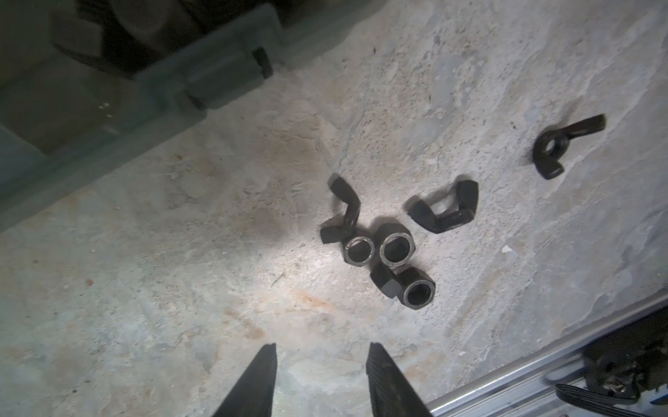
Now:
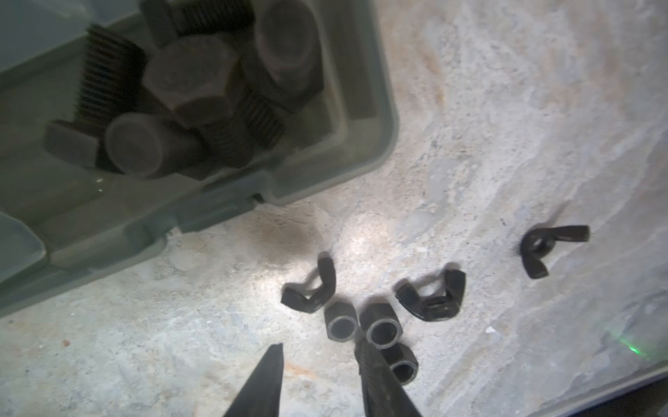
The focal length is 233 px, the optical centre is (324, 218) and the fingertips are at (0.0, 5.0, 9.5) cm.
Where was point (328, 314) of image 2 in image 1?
[343, 237]
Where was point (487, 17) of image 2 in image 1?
out of view
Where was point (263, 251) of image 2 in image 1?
[272, 172]
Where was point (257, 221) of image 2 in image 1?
[263, 138]
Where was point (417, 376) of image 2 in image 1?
[435, 302]
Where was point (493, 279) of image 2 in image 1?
[507, 191]
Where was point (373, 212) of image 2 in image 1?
[380, 122]
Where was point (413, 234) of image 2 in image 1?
[422, 145]
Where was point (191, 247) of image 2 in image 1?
[201, 171]
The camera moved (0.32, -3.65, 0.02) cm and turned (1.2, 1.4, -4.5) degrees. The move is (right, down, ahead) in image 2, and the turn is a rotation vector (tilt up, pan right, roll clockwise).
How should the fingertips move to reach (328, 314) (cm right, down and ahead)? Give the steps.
Same point in image 1: (343, 237)
Lens distortion: small
Corrected for the turn = (343, 237) rotated by (-1.2, -1.4, 4.5) degrees = (336, 243)
Parallax in y = 243 - 314 = -71 px
Pixels from centre = 243 - 218 = 25 px
Depth = (focal length * move down - pixels from centre * move ahead) / parallax = (233 * (-3.65) - 25 * 0.02) / (-71) = (-850.45 - 0.5) / (-71) = -850.95 / (-71) = 12.0 cm
Right of the camera: about 0.2 cm
Down from the camera: about 4.6 cm
From the fingertips = (right, down, depth) - fingertips = (0.2, 4.6, 12.0) - (0.0, 5.0, 9.5) = (0.2, -0.4, 2.5) cm
If I closed now, would that point be between the fingertips? no
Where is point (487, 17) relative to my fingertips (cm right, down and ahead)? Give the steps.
Same point in image 1: out of view, so can't triangulate
Estimated depth: about 9.4 cm
Right of the camera: about 6.6 cm
Down from the camera: about -7.6 cm
From the fingertips = (right, down, depth) - fingertips = (6.6, -7.6, 9.4) - (0.0, 5.0, 9.5) = (6.6, -12.6, -0.1) cm
If I closed now, would that point be between the fingertips? no
